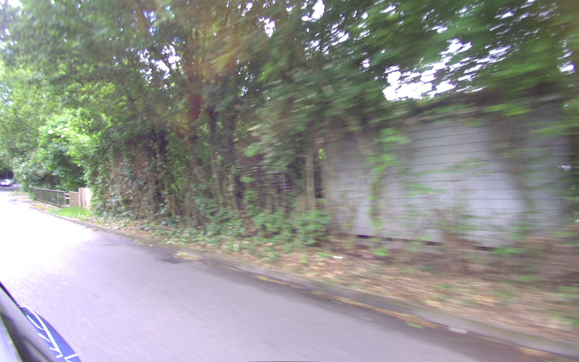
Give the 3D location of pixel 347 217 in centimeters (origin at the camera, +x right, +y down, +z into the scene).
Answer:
(102, 59, 492)

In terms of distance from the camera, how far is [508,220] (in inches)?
155

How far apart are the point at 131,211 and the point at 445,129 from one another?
1027 cm

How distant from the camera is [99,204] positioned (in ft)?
40.2

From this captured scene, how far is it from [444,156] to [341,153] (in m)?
1.69

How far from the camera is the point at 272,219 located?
5.77 metres

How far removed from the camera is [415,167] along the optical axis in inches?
161

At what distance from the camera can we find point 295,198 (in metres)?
5.28

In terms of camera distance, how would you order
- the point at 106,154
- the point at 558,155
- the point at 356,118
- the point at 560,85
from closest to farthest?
the point at 560,85, the point at 558,155, the point at 356,118, the point at 106,154

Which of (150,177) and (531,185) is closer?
(531,185)

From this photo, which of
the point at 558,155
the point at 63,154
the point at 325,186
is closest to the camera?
the point at 558,155

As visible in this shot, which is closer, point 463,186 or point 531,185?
point 531,185

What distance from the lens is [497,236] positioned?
13.2ft

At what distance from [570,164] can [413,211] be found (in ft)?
5.62

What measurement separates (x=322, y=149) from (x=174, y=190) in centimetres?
704

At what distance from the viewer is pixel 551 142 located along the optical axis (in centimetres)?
309

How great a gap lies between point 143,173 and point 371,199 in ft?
24.2

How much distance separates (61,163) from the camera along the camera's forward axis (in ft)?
53.4

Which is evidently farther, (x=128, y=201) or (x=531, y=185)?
(x=128, y=201)

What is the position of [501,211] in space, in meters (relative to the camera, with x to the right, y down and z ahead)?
(2.90, 0.41, 4.04)

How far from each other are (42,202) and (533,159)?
93.2 feet

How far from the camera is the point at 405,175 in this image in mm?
4022

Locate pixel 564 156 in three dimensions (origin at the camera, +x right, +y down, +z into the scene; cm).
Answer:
(300, -25, 322)
